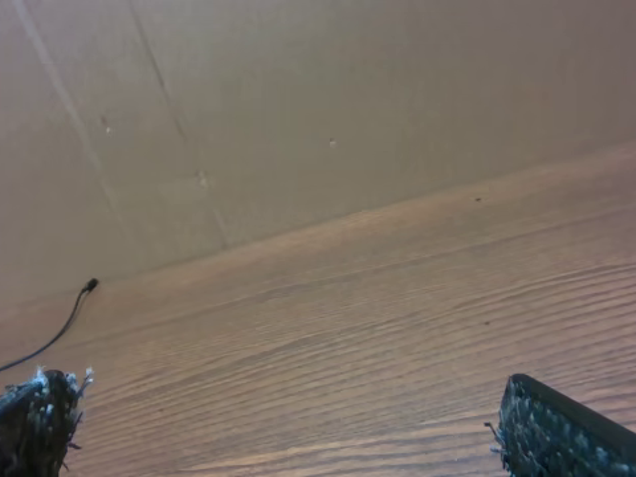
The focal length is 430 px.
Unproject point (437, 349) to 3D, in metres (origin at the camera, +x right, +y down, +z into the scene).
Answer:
(0.096, 0.089, 0.350)

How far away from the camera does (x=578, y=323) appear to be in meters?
0.333

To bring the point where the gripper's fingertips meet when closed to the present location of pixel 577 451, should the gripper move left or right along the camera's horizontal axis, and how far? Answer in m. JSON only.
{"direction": "right", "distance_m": 0.049}

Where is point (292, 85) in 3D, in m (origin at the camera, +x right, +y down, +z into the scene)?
(-0.034, -0.199, 0.556)

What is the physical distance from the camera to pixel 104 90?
21.83 inches

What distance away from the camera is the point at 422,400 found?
310mm

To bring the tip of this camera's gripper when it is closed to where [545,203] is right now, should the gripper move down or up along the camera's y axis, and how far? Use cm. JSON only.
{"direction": "up", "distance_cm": 7.5}

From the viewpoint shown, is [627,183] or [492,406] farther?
[627,183]

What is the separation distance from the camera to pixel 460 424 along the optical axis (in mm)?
286

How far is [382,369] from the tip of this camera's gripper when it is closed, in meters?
0.268

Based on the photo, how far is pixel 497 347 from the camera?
335mm

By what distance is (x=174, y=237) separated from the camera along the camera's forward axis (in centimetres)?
64.6

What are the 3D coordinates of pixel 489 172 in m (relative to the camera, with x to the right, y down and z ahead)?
(0.239, -0.092, 0.613)

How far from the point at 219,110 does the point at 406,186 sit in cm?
27.9

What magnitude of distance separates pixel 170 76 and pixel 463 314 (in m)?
0.455

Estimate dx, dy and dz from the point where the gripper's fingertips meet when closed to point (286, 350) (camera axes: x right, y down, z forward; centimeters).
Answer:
(-2.4, 7.0, 30.7)

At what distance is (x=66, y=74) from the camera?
1.788ft

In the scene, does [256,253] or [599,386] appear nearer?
[599,386]

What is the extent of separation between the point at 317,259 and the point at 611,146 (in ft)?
1.379

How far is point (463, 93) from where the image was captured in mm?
565

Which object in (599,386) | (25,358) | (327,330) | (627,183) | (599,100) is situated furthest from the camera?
(599,100)

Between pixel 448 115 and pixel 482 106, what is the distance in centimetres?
4.5

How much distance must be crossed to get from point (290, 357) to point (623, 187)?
16.06 inches

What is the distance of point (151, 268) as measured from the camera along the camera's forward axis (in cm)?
66.7

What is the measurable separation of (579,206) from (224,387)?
1.367 feet

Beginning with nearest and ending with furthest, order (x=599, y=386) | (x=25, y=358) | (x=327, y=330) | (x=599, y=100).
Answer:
(x=599, y=386) → (x=327, y=330) → (x=25, y=358) → (x=599, y=100)
